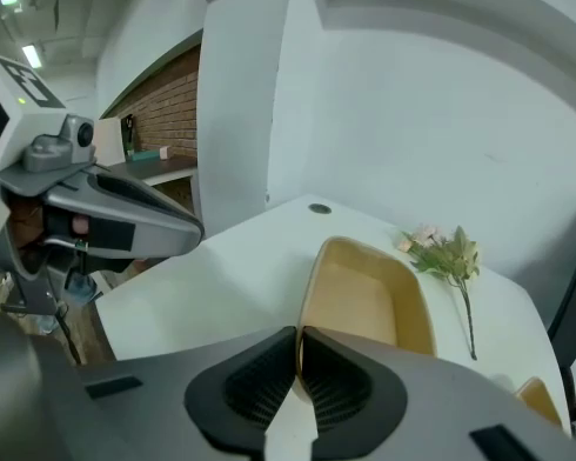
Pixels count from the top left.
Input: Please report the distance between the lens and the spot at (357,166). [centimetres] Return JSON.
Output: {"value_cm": 54.3}
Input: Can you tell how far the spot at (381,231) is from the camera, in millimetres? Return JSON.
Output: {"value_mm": 435}
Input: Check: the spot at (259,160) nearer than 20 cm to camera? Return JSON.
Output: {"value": false}
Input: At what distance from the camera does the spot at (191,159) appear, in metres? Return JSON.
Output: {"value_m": 1.058}
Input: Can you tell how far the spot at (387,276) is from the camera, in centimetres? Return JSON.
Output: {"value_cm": 18.0}
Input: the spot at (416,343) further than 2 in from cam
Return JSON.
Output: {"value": true}
